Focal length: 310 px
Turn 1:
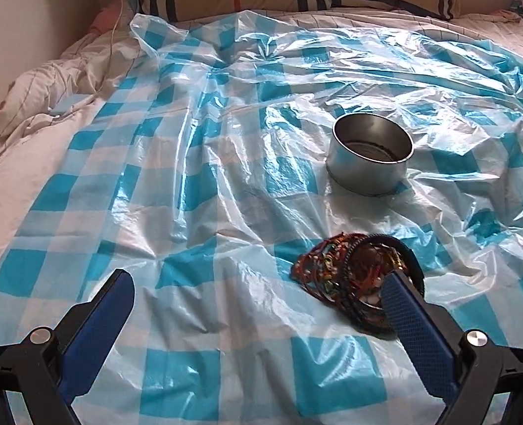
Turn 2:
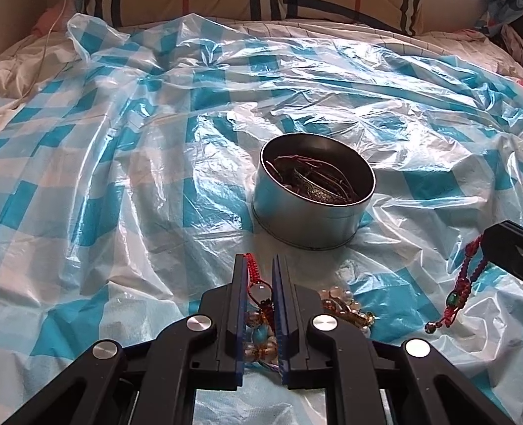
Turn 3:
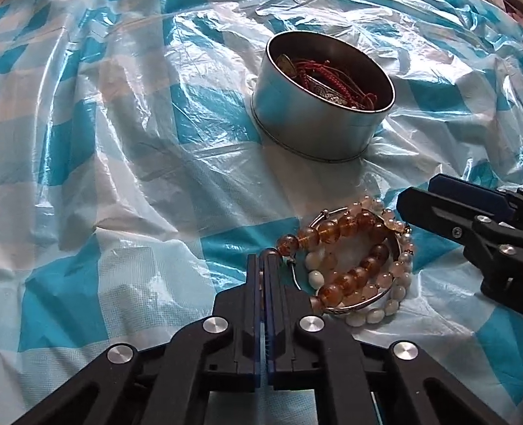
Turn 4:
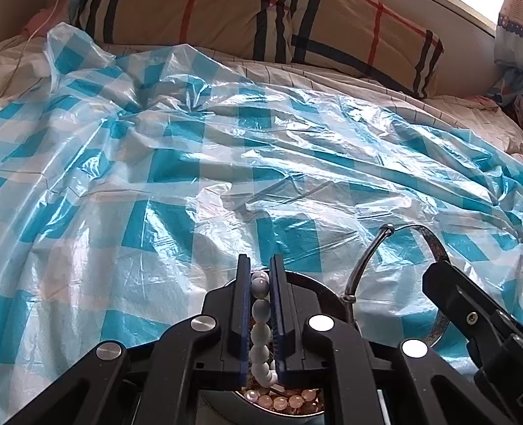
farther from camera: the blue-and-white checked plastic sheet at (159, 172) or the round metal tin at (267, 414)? The blue-and-white checked plastic sheet.
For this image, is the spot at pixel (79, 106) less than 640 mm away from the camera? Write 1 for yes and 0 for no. 1
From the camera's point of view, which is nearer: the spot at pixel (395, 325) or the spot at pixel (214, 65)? The spot at pixel (395, 325).
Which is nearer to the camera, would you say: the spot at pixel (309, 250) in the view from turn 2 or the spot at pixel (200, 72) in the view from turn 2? The spot at pixel (309, 250) in the view from turn 2.
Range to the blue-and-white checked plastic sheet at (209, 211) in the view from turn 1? 306 mm.
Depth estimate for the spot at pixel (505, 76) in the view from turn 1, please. 502 mm.
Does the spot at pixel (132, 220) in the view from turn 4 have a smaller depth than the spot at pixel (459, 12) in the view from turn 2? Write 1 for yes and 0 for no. 1
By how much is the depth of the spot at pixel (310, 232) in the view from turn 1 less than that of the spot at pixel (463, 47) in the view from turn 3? 52 mm.
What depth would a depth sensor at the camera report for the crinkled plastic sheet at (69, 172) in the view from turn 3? 160 mm.
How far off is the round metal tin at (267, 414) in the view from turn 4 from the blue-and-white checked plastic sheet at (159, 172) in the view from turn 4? 260 mm.
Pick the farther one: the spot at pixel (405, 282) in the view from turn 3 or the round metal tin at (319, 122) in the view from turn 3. The round metal tin at (319, 122) in the view from turn 3.
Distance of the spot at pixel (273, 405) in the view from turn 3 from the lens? 95 mm.
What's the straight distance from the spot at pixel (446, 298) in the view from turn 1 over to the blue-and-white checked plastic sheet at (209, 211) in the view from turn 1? 238 mm.
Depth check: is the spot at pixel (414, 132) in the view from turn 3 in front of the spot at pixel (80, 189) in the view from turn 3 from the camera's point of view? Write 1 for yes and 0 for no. 0
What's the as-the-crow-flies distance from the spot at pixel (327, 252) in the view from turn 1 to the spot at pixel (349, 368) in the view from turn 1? 102 mm.
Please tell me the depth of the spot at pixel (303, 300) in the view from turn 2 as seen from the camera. 95 mm.
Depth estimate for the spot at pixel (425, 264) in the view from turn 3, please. 164 mm.
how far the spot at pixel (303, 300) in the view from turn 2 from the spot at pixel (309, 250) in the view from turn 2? 145 mm.
